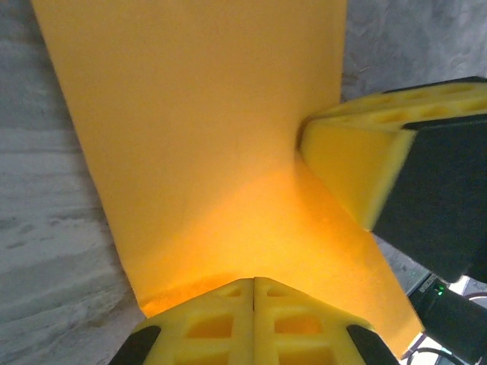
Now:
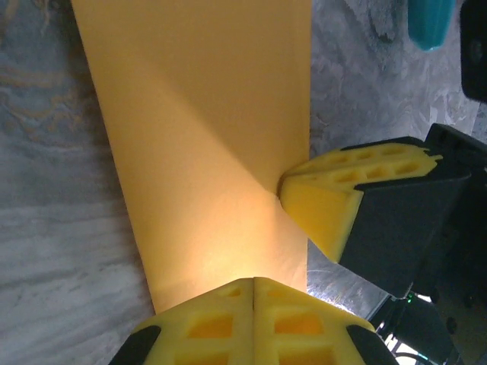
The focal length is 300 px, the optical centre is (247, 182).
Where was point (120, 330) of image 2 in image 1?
[87, 302]
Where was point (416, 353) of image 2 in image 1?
[440, 347]
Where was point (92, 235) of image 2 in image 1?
[37, 175]
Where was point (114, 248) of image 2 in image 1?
[72, 196]
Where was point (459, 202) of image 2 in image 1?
out of view
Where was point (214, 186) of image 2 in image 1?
[213, 129]
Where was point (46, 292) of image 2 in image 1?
out of view
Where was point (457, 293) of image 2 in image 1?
out of view
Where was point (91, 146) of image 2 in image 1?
[25, 43]
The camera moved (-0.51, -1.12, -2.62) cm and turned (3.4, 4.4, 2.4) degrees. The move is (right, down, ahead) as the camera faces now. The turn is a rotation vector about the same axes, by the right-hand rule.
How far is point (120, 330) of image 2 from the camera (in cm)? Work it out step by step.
Same point in image 1: (87, 302)
Lens distortion: small
Without the rotation = (87, 302) rotated by (-3.4, -4.4, -2.4) degrees = (57, 337)
Parallax in x = 57 − 120 = -63 px
Pixels from centre = 57 − 247 = -190 px
Depth = (focal length × move right − pixels from centre × move ahead) / parallax = (300 × (-0.51) − (-190) × (-2.62)) / (-63) = (-153 − 497.8) / (-63) = -650.8 / (-63) = 10.3 cm
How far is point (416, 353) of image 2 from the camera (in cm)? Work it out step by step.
Same point in image 1: (440, 347)
Lens distortion: small
Without the rotation = (440, 347) rotated by (-3.4, -4.4, -2.4) degrees = (422, 355)
Parallax in x = 422 − 416 = 6 px, too small to triangulate
Depth by eye ≈ 37.8 cm
